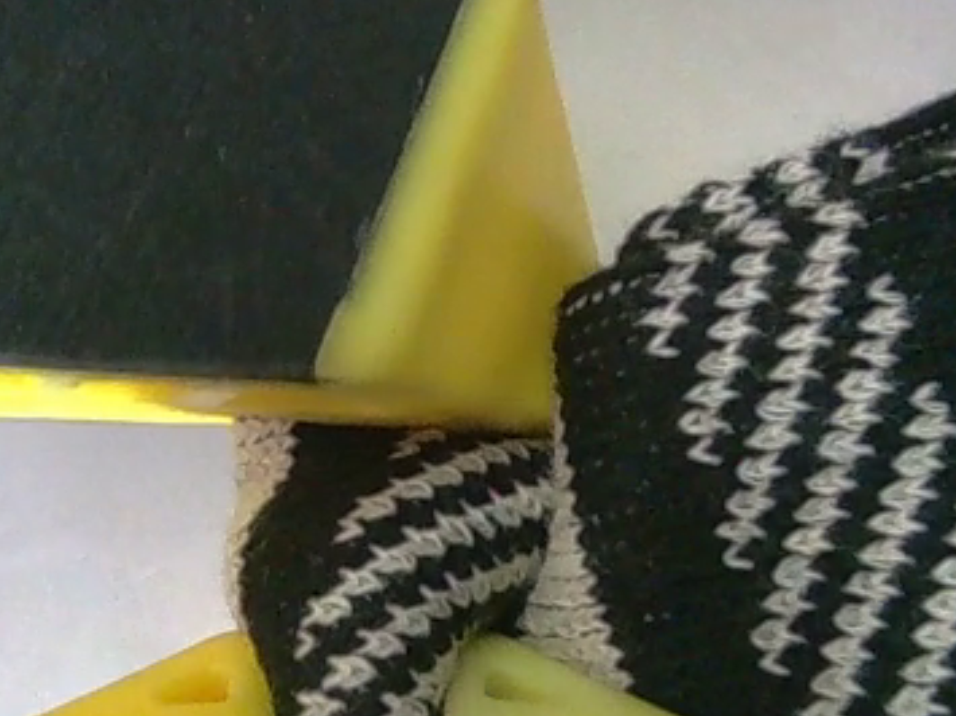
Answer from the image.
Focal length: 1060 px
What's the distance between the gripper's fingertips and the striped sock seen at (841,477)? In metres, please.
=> 0.045
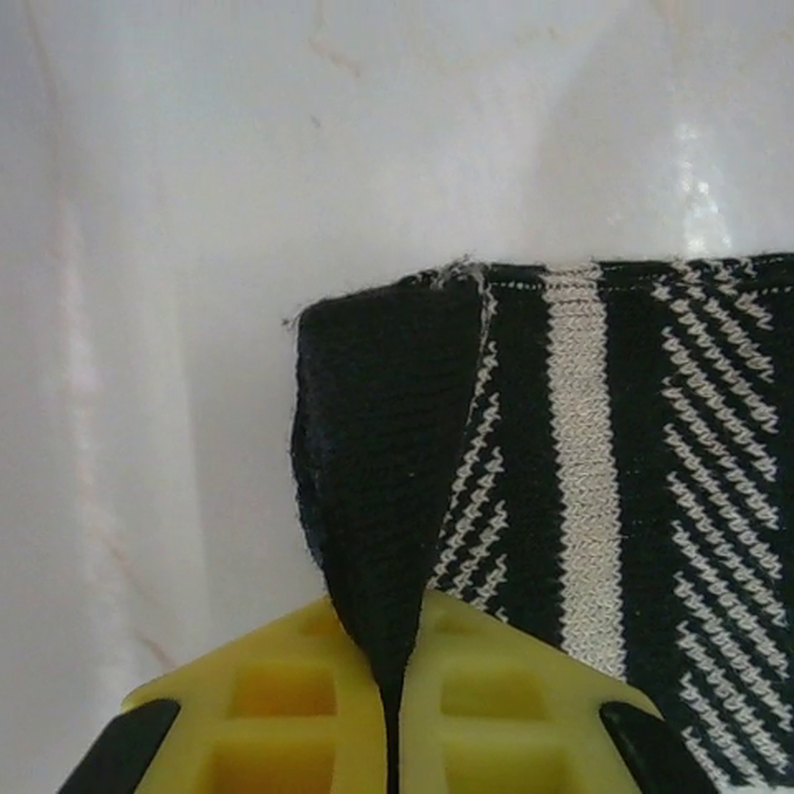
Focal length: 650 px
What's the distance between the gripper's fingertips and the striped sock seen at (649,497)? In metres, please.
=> 0.051
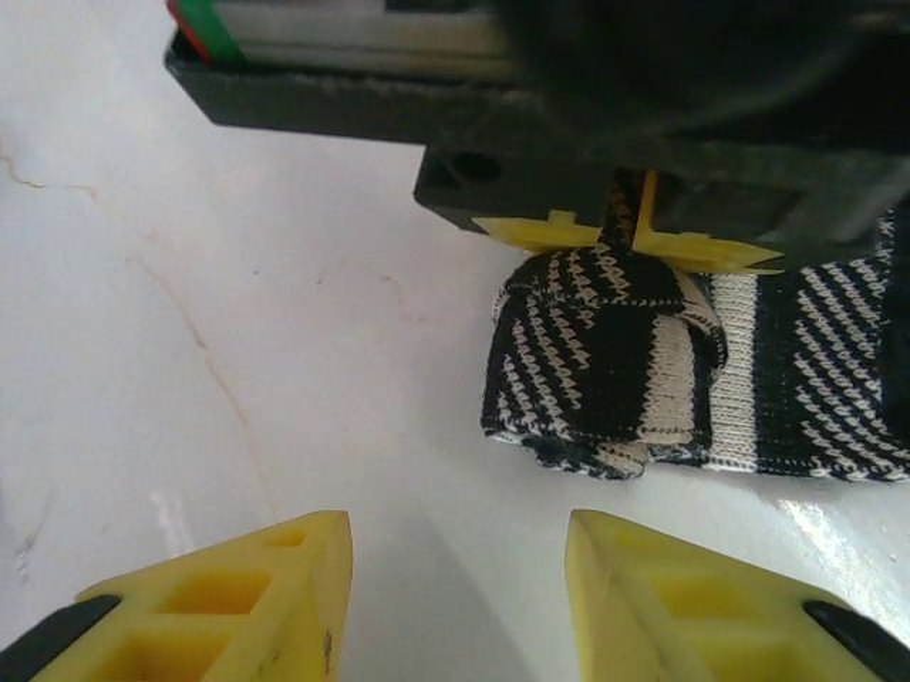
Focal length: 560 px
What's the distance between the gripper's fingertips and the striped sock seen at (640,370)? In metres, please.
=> 0.046
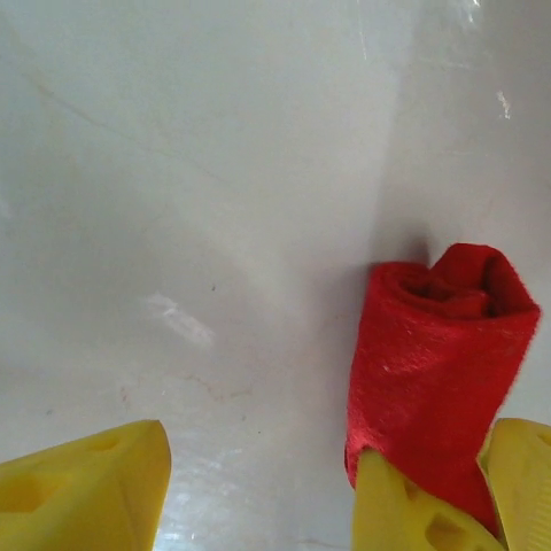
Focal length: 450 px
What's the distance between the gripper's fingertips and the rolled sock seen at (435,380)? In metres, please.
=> 0.032
